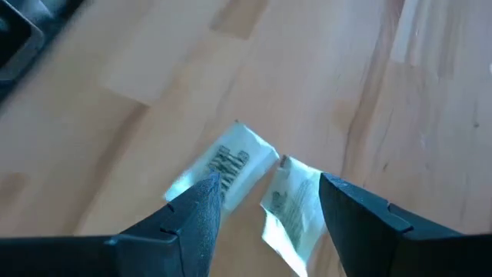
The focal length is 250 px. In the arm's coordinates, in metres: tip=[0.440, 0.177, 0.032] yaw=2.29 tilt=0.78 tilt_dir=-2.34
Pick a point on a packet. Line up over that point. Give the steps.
Packet: at (294, 229)
Where the gripper would land: (274, 196)
Offset right in the image ≈ 0.010 m
Offset up in the image ≈ -0.017 m
Image right, in the arm's axes = (cos(yaw), sin(yaw)) = (cos(2.29), sin(2.29)) = (-0.659, 0.752)
Image up, in the arm's axes = (-sin(yaw), cos(yaw)) = (-0.752, -0.659)
Move = offset right · image right + offset up · image up = 0.010 · (-0.659, 0.752) + (-0.017) · (-0.752, -0.659) = (0.006, 0.019) m
New position = tip + move = (0.440, 0.177) + (0.006, 0.019) = (0.446, 0.196) m
Length of the move = √(0.006² + 0.019²) = 0.01992 m
Lined up before moving (within 0.02 m)? 0.01992 < 0.02, so yes
